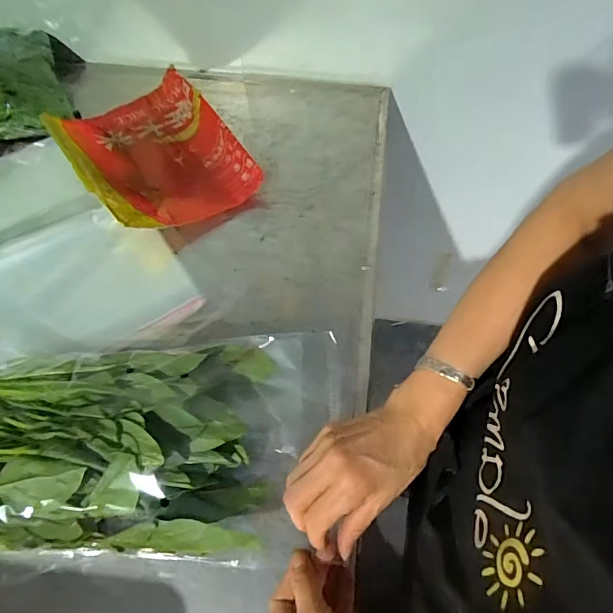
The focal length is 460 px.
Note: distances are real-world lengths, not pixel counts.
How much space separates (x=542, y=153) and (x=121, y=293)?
76.6 cm

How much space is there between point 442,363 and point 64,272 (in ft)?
1.515

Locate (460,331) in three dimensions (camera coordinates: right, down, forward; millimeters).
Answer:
(125, 21, 377)

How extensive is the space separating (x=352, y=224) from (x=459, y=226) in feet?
1.576

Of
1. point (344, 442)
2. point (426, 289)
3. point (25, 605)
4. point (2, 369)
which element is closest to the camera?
point (344, 442)

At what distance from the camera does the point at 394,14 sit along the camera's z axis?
2.159 ft

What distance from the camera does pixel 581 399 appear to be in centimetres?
19.9

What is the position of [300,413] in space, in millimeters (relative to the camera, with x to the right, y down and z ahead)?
(-6, 111, 481)

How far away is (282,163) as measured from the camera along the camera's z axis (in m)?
0.680

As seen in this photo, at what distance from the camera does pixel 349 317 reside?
54.9 centimetres

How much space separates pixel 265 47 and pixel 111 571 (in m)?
0.732

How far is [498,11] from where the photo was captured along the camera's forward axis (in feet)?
2.091

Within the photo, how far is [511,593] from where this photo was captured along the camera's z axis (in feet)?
0.759

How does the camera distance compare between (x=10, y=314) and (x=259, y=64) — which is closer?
(x=10, y=314)

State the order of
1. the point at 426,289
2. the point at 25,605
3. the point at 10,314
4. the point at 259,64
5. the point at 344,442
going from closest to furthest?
the point at 344,442 < the point at 25,605 < the point at 10,314 < the point at 259,64 < the point at 426,289

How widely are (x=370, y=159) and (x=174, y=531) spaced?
54.7cm

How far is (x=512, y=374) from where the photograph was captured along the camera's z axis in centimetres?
27.9

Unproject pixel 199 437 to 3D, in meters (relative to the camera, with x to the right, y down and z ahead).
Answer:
(-0.096, 0.116, 0.411)

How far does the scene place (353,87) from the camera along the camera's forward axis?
0.769 m

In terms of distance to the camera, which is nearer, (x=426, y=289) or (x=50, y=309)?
(x=50, y=309)

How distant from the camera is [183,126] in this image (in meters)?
0.719

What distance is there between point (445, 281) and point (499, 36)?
675 mm

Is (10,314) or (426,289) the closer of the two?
(10,314)
